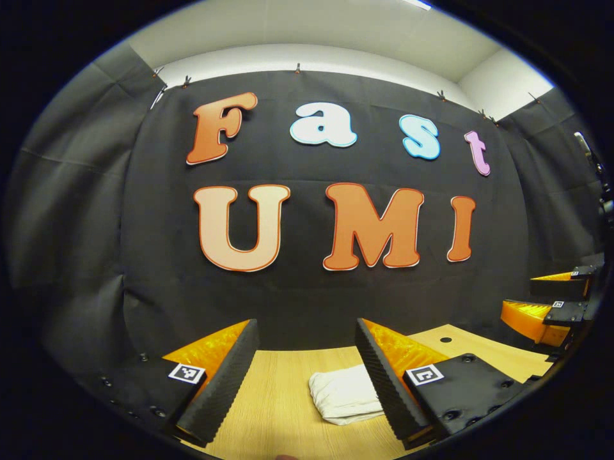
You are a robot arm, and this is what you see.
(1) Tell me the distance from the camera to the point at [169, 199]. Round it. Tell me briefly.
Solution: About 18 inches.
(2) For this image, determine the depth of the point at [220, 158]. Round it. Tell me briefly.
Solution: 17 inches, roughly.
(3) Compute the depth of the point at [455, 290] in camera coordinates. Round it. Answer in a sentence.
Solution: It's roughly 19 inches from the lens.
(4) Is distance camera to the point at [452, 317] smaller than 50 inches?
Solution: yes
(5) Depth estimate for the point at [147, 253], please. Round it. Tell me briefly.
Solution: Looks like 18 inches.
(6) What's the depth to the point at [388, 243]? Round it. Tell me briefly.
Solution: 18 inches from the camera.
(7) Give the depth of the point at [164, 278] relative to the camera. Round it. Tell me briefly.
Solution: Maybe 18 inches.
